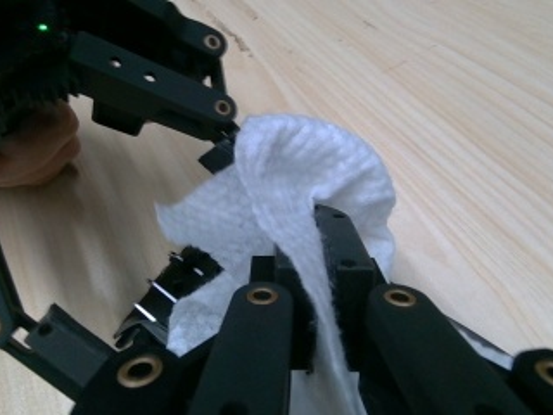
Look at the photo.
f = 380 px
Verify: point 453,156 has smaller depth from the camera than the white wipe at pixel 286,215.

no

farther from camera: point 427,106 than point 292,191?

yes

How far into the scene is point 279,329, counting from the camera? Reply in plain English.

60mm.

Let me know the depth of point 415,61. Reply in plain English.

I'd say 227mm.

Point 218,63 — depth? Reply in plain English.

Close to 127mm.

